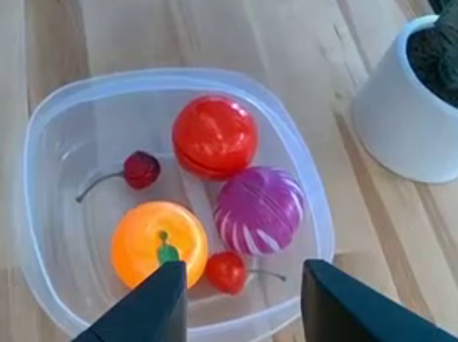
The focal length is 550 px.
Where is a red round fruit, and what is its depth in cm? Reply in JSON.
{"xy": [216, 134], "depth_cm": 32.2}
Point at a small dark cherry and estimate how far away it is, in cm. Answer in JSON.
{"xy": [141, 171], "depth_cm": 34.3}
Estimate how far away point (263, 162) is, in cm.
36.6
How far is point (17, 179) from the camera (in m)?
0.341
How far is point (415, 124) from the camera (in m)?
0.361
